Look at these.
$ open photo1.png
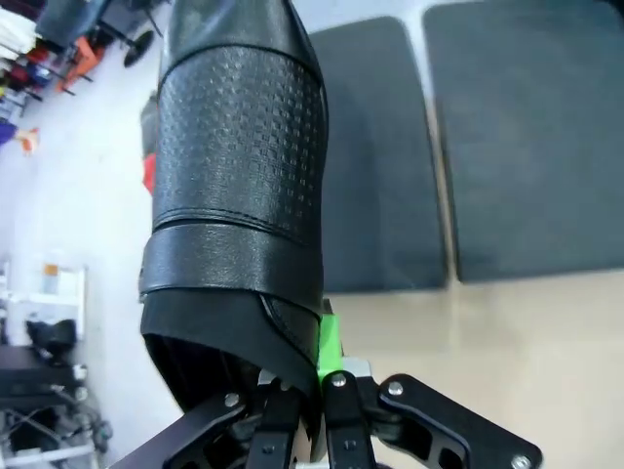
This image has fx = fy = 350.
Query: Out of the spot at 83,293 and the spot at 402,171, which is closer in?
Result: The nearer to the camera, of the spot at 83,293 and the spot at 402,171, is the spot at 402,171.
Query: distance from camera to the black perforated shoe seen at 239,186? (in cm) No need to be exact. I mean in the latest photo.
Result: By my estimate, the black perforated shoe seen at 239,186 is 11 cm from the camera.
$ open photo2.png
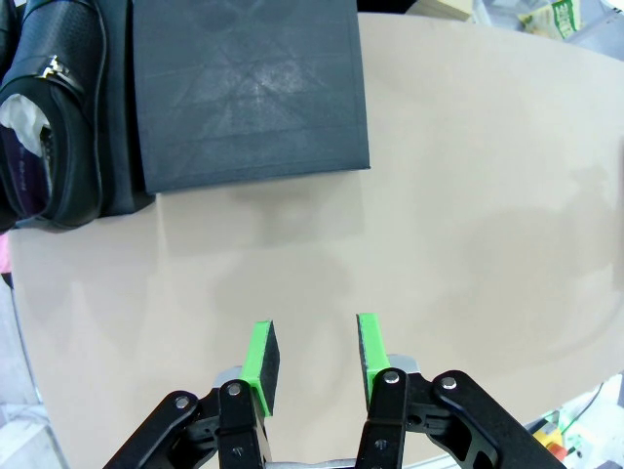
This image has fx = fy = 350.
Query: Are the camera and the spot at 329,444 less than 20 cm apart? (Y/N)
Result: N
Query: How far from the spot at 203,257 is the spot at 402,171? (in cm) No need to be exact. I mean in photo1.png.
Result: The distance separating the spot at 402,171 and the spot at 203,257 is roughly 23 cm.
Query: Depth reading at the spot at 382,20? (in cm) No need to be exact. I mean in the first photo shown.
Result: In camera coordinates, the spot at 382,20 has a depth of 29 cm.
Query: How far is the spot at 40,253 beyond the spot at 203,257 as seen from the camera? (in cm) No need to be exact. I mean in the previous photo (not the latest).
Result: The difference in camera distance, the spot at 40,253 minus the spot at 203,257, is 230 cm.
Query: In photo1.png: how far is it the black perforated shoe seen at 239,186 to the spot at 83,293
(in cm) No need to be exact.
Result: Measured point to point, the black perforated shoe seen at 239,186 and the spot at 83,293 are 248 cm apart.
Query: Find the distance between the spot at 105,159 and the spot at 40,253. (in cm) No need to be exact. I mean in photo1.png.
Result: As the crow flies, the spot at 105,159 to the spot at 40,253 is 114 cm.
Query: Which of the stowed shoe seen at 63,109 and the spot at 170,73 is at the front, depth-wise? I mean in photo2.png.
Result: Of the stowed shoe seen at 63,109 and the spot at 170,73, the shallower in depth is the stowed shoe seen at 63,109.
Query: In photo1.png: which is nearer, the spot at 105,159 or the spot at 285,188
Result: Of the spot at 105,159 and the spot at 285,188, the camera is closer to the spot at 285,188.
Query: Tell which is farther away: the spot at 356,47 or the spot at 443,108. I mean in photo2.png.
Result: Comparing how far the spot at 356,47 and the spot at 443,108 are from the camera, the farther is the spot at 443,108.
